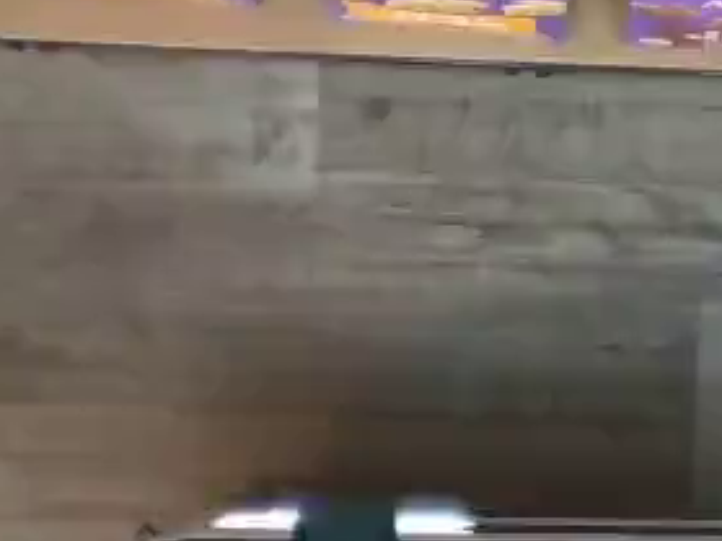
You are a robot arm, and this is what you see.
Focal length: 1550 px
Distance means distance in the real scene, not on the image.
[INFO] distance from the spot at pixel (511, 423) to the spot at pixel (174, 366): 22.4 centimetres
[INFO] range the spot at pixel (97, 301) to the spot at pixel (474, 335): 24.9 centimetres
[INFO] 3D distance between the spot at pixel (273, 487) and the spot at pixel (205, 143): 23.0 centimetres
